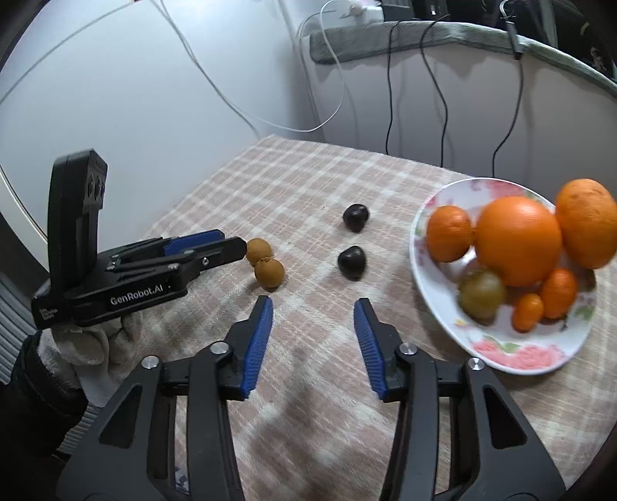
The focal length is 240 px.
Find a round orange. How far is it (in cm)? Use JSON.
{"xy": [513, 242], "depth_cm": 10.7}
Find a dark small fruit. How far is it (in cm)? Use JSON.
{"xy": [356, 214], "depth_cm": 21.2}
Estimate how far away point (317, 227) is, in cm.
23.7
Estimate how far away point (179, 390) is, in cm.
6.1
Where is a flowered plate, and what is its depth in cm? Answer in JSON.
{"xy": [482, 340], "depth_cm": 10.5}
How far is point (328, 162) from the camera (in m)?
0.316
